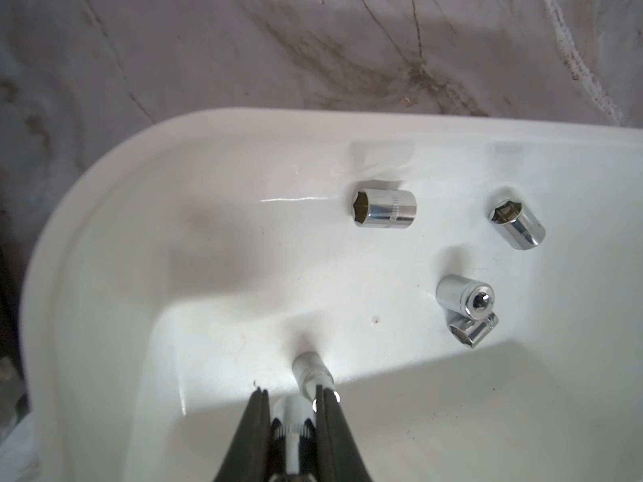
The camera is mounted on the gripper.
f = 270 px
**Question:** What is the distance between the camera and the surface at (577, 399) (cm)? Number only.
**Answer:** 16.7

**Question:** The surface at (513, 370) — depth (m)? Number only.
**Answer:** 0.192

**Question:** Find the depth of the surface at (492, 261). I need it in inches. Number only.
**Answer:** 7.0

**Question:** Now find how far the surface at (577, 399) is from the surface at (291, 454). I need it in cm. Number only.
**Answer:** 18.5

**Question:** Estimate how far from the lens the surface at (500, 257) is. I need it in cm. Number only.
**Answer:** 17.9

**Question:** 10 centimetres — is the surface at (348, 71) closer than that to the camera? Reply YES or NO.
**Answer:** NO

